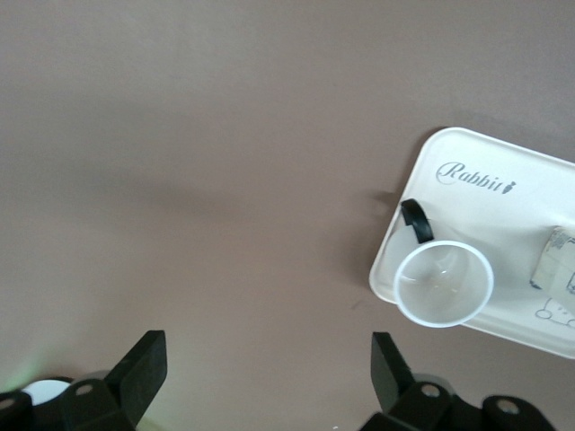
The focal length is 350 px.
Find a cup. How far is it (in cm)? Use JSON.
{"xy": [442, 276], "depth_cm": 42.5}
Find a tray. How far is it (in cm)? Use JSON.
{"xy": [504, 193], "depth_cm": 39.1}
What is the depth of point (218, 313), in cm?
47.6
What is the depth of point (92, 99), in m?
0.41
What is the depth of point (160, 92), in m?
0.40
